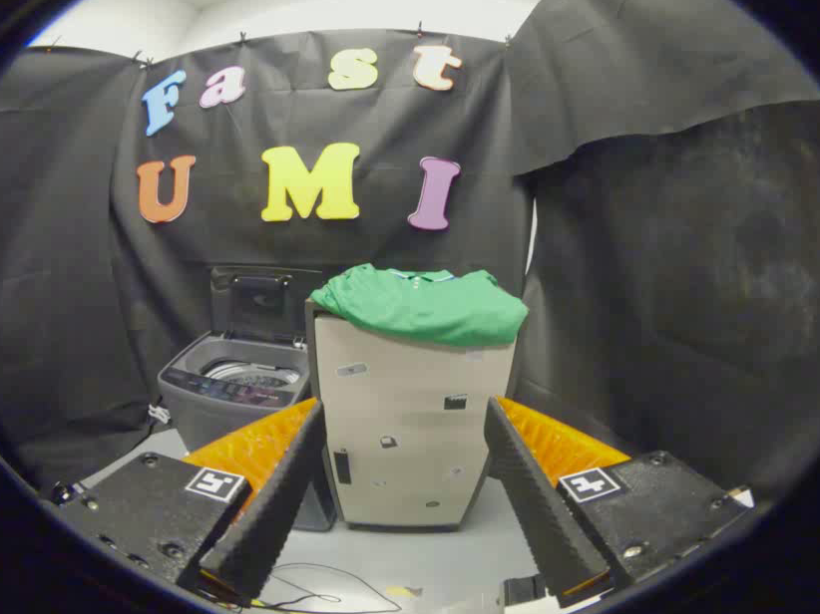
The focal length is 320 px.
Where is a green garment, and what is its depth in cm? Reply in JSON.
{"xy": [423, 302], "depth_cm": 54.5}
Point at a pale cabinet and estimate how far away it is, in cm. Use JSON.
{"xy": [406, 435], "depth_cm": 56.6}
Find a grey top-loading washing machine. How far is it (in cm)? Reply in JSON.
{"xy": [232, 394], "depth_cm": 55.2}
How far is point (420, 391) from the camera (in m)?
0.54
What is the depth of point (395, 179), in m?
1.07
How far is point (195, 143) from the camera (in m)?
0.94
